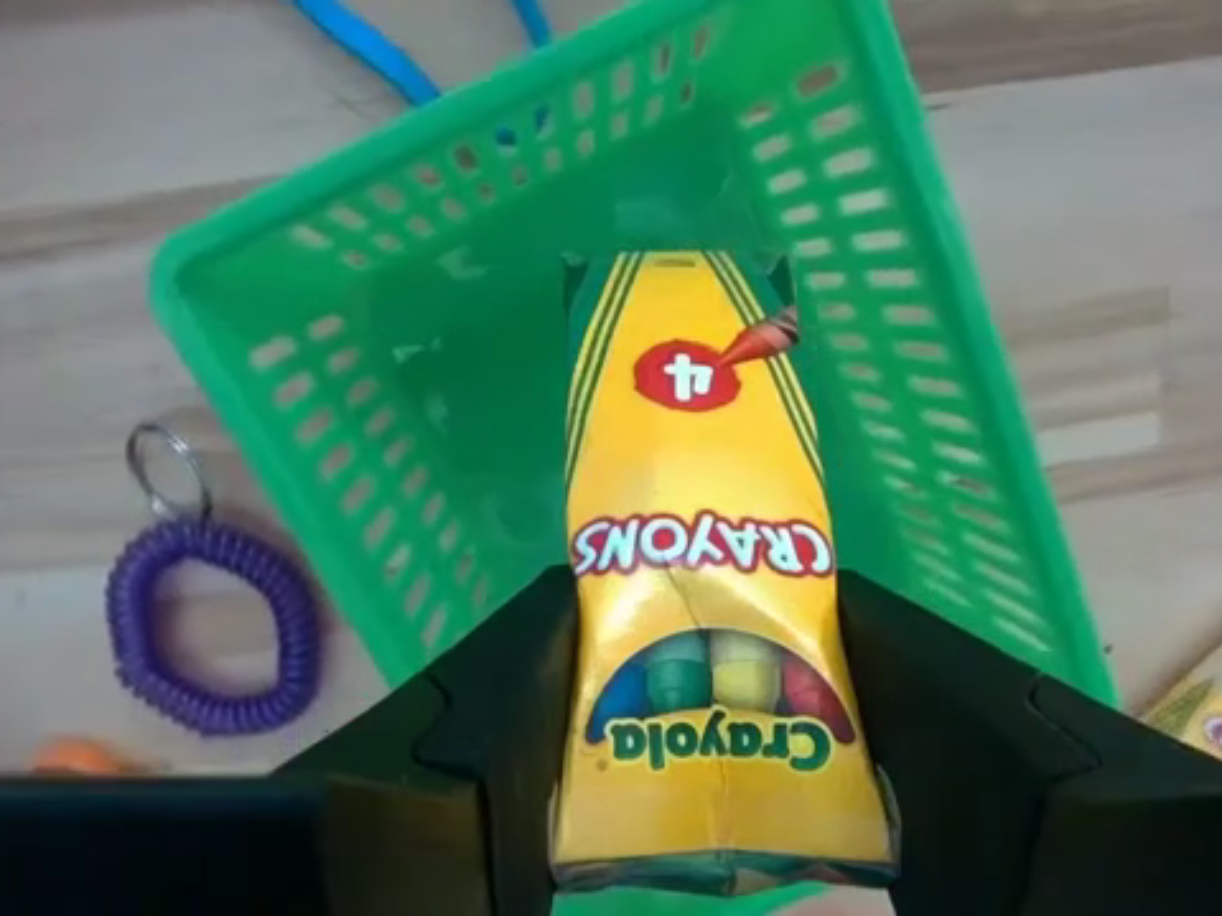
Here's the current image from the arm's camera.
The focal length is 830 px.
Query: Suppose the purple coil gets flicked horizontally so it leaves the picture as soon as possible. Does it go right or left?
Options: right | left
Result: left
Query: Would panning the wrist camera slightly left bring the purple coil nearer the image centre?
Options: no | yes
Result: yes
